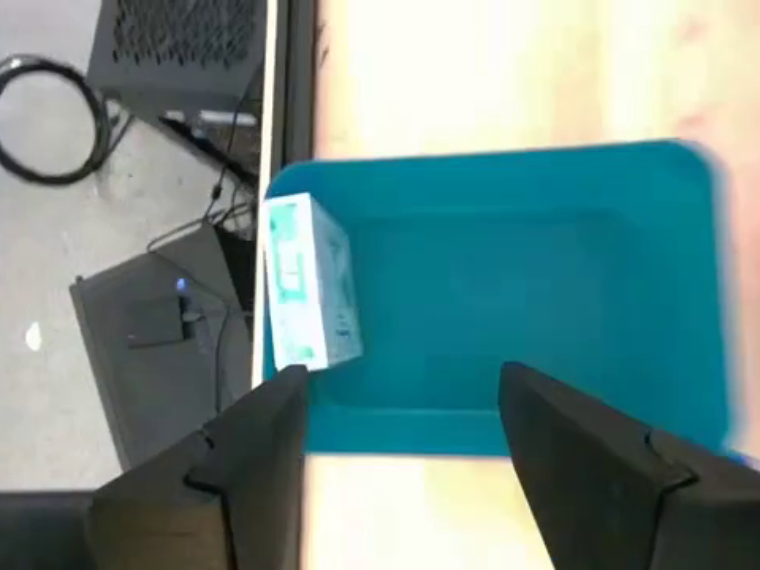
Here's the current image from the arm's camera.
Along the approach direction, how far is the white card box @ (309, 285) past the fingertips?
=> 8.6cm
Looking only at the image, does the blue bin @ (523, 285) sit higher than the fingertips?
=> Yes
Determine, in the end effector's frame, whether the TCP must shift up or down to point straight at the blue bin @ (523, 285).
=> Down
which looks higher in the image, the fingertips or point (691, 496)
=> The fingertips
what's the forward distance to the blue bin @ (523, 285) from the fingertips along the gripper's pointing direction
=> 15.8cm
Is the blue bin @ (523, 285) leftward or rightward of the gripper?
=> Right
